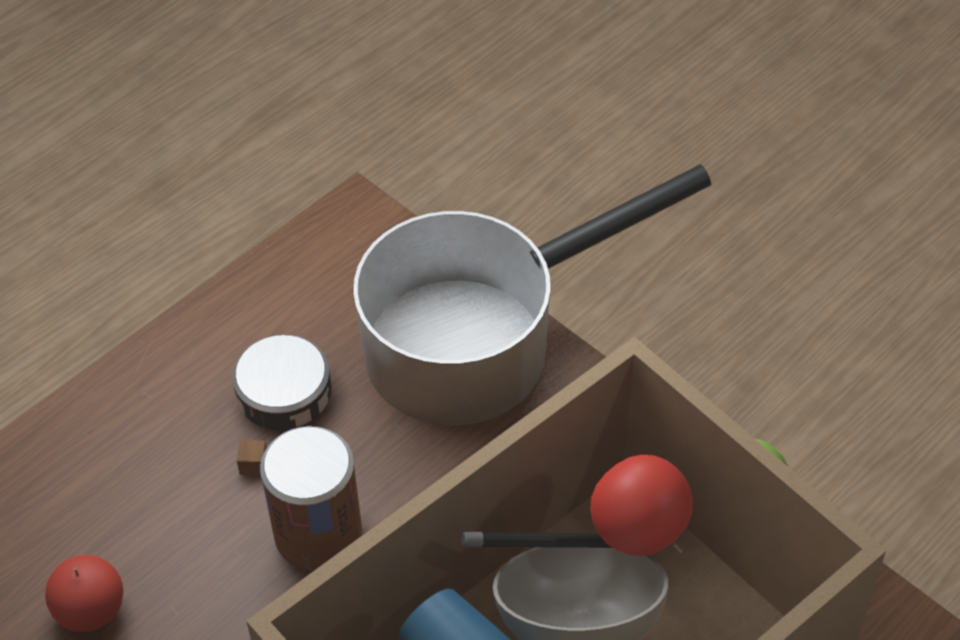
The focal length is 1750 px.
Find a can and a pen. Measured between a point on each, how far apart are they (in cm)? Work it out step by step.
Can: pixel (311, 495), depth ≈ 137.0 cm
Pen: pixel (533, 540), depth ≈ 132.1 cm
Difference in the image plane ≈ 17.4 cm
Depth difference = 137.0 - 132.1 = 4.9 cm
Total distance = √(difference in the image plane² + depth difference²) = √(17.4² + 4.9²) = 18.1 cm
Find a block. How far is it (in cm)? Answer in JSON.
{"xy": [250, 456], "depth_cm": 149.9}
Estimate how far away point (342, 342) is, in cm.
160.1
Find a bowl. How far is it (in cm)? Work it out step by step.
Location: (580, 594)
Edge pixels: (494, 593), (666, 593)
Span in pixels = 666 - 494 = 172 px
True span ≈ 12.8 cm
Distance = focal length × true span / span in pixels = 1750 × 12.8 / 172 = 130.2 cm
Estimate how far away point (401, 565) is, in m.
1.323
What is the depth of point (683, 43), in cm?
276.0
